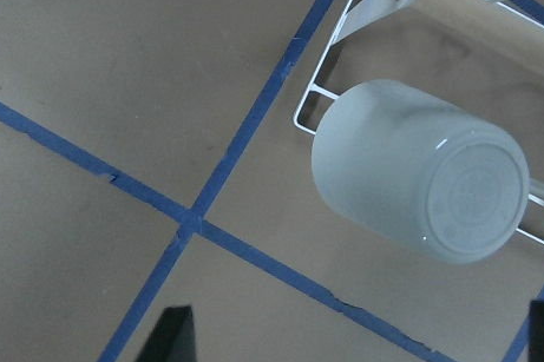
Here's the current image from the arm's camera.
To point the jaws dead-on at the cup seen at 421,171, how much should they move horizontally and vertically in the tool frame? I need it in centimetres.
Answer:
It's 2.7 centimetres right and 3.3 centimetres up.
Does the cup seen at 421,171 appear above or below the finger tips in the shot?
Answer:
In the shot, the cup seen at 421,171 is above the finger tips.
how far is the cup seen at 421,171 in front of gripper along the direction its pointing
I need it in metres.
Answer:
0.048 metres more.
